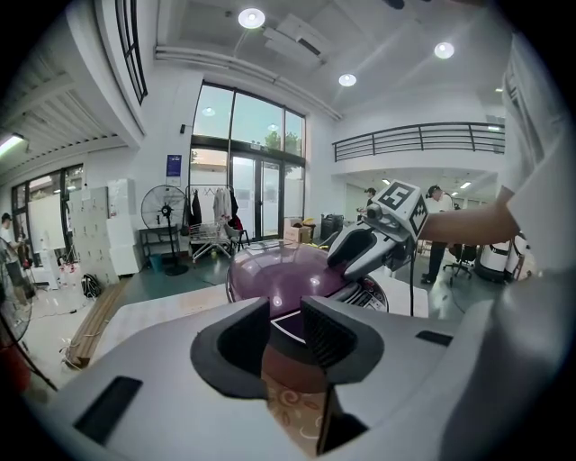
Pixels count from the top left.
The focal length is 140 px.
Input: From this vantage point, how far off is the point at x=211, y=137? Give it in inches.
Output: Close to 100.6in.
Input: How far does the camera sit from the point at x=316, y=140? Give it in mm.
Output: It's 4062mm away.
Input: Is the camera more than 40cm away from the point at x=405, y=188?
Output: no
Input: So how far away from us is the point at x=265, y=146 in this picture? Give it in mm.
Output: That's 3384mm.
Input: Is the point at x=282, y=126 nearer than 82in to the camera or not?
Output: no
